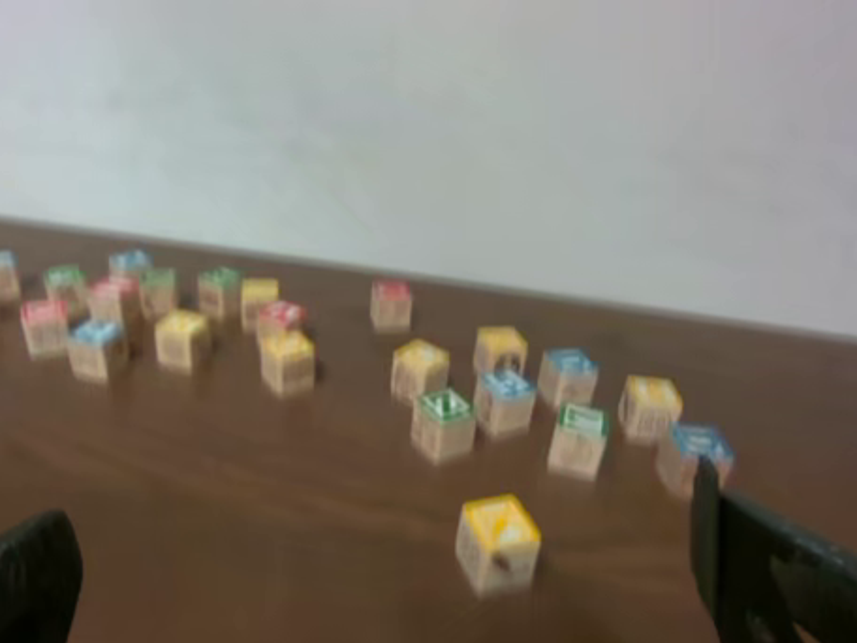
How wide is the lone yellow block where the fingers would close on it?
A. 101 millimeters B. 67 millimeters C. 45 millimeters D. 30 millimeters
C
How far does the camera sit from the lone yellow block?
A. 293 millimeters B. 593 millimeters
A
